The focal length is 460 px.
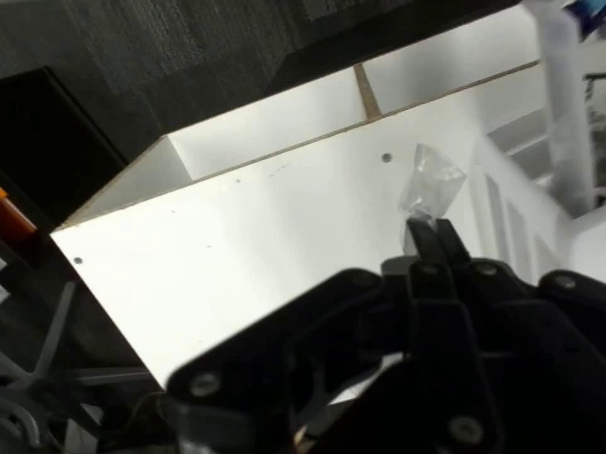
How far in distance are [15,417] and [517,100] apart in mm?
1355

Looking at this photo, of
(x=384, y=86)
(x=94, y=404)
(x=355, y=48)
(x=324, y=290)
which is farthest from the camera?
(x=94, y=404)

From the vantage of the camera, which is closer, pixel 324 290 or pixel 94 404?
pixel 324 290

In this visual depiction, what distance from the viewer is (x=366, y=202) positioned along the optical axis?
0.404 metres

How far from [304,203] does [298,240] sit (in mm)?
37

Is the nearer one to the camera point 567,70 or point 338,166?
point 567,70

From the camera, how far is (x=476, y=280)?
0.388 feet

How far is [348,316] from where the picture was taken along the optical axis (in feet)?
0.351

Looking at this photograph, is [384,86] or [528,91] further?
[384,86]

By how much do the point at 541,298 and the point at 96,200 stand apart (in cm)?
46.8

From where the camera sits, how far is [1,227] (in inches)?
34.92

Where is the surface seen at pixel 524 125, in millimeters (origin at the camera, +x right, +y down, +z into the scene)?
(169, -78, 341)

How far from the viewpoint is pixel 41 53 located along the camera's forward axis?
113.8 centimetres

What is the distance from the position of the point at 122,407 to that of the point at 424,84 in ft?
4.937

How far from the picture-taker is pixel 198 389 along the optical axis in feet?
0.278

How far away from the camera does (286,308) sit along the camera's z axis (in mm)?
109

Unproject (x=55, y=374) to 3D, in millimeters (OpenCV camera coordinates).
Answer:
(-701, 421, 1388)

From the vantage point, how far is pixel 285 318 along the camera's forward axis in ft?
0.343

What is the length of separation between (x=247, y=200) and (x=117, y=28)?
89.6 cm

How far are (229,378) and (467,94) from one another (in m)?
0.334

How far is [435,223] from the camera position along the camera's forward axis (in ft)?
0.512

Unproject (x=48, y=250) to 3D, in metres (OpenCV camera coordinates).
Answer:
(-0.478, 0.045, 0.926)

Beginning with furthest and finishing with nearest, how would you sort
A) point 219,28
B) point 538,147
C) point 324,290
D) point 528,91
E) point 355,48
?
point 219,28 → point 355,48 → point 528,91 → point 538,147 → point 324,290
